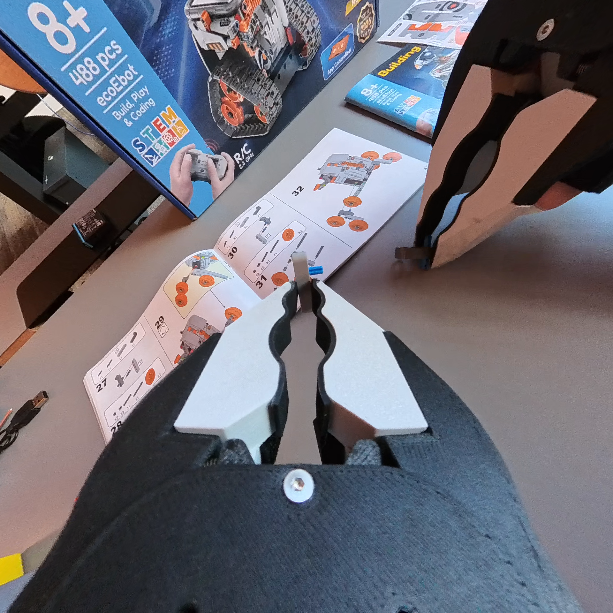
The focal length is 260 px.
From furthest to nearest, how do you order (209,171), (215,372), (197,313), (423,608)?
(209,171) → (197,313) → (215,372) → (423,608)

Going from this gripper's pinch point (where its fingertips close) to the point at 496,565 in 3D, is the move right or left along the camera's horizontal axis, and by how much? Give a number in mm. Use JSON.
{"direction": "right", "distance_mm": 31}

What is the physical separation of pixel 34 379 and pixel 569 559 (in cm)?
45.5

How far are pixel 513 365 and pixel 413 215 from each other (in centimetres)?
12.8

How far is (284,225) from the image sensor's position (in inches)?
9.56

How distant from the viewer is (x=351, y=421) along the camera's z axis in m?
0.067

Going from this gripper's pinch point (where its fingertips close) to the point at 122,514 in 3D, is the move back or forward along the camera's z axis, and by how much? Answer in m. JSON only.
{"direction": "back", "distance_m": 0.106}

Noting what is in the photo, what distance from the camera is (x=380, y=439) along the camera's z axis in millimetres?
62

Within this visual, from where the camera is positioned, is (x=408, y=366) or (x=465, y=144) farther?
(x=465, y=144)

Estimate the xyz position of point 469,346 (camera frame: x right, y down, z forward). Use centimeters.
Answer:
(10.4, 2.5, 16.3)

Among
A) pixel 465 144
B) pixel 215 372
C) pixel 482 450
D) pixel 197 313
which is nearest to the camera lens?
pixel 482 450

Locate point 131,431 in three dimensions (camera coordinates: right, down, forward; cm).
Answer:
(-4.3, 3.1, 6.4)

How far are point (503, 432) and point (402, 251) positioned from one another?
0.408 feet

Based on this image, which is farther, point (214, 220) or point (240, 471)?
point (214, 220)

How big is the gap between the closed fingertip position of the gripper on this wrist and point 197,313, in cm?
12.1

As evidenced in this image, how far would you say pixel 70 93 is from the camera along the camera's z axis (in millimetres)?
177

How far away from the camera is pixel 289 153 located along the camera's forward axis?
284mm

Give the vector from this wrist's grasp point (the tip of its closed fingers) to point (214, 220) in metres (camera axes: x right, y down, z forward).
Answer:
(-0.102, -0.081, 0.132)

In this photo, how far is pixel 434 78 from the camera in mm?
250

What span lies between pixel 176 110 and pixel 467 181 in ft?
0.787

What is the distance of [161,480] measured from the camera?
0.055 metres

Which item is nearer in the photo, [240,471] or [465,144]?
[240,471]

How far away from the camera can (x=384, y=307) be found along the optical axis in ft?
0.622

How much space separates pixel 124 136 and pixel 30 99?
1.374 metres

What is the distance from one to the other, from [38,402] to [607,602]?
43.1 cm

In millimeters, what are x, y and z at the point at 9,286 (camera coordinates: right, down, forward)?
(-436, -29, 377)

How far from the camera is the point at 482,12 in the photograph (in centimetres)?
12.5
